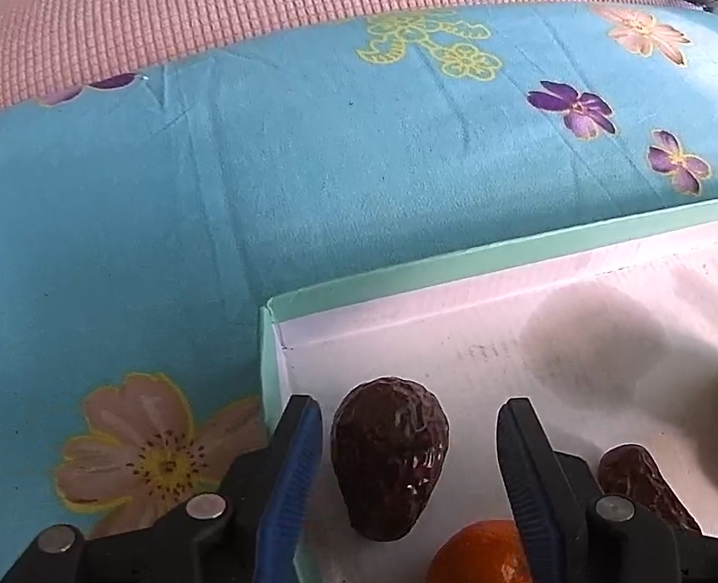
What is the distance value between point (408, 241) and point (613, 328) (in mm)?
84

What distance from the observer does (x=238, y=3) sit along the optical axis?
0.955 feet

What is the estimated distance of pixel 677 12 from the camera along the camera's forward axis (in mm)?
327

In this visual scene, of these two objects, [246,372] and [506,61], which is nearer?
[246,372]

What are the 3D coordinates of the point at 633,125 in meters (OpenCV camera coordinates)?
(0.145, -0.088, 0.237)

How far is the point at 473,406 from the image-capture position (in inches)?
6.30

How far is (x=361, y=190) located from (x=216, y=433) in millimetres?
109

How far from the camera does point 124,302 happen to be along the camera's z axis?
0.18 m

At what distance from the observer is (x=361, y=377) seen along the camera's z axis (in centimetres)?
16.4

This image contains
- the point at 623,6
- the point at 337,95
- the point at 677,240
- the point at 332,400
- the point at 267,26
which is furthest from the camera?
the point at 623,6

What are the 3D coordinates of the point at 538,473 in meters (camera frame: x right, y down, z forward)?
(0.032, 0.033, 0.086)

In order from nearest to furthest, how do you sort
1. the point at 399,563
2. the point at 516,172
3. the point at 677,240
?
the point at 399,563 → the point at 677,240 → the point at 516,172

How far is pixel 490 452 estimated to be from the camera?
0.15 m

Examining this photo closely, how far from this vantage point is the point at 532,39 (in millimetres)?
271

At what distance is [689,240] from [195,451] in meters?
0.21

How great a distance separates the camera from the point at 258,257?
0.622 ft

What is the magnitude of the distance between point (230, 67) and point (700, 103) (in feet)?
0.92

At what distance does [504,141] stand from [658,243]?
0.08 meters

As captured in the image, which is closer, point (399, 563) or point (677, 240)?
point (399, 563)

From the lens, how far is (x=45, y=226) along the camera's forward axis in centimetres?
19.4

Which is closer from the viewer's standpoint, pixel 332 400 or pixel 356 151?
pixel 332 400

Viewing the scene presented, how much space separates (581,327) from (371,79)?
15.6 centimetres

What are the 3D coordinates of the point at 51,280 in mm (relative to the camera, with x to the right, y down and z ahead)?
(-123, -3, 181)
